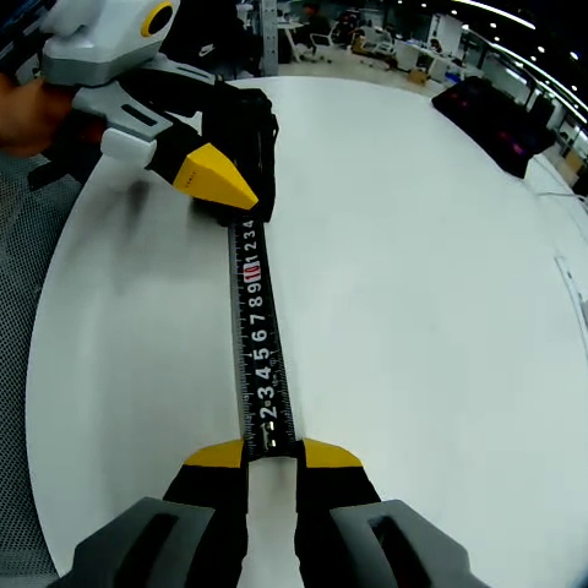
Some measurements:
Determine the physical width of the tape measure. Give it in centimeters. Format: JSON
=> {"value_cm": 2}
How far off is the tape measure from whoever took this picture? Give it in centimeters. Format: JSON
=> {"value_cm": 11}
